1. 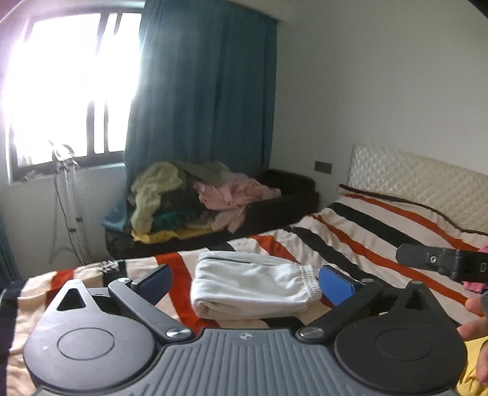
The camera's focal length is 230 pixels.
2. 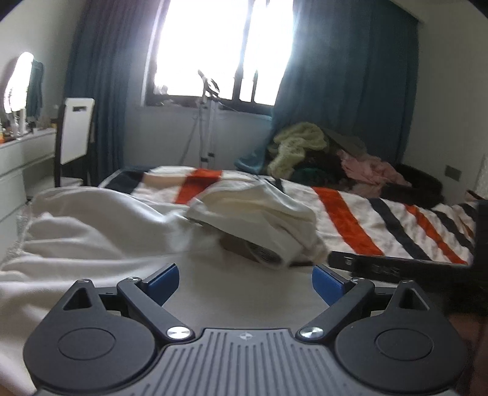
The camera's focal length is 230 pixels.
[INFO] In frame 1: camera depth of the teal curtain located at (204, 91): 167cm
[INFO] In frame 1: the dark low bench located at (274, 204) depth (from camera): 151cm
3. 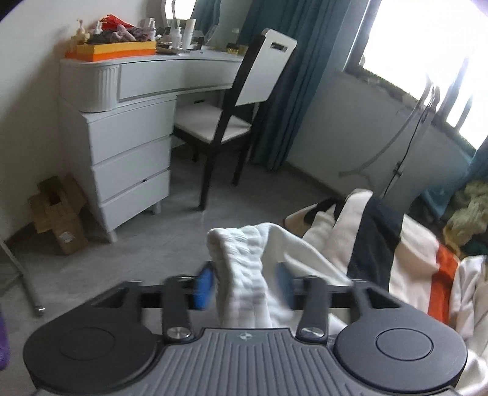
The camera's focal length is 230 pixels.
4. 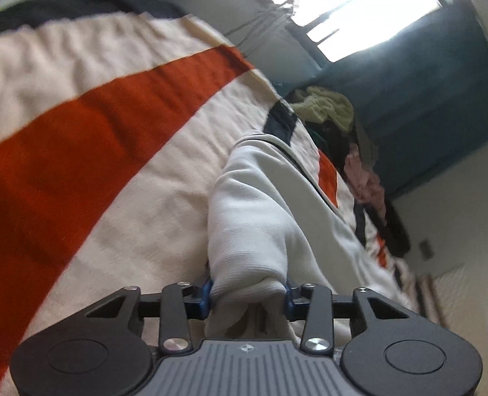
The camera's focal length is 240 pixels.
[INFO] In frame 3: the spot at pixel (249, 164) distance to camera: 166cm
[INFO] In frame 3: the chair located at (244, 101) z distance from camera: 87cm
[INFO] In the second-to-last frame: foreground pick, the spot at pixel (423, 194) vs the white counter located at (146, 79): the white counter located at (146, 79)
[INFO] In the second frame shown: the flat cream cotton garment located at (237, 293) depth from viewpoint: 29cm
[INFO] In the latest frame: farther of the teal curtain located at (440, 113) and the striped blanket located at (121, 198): the teal curtain
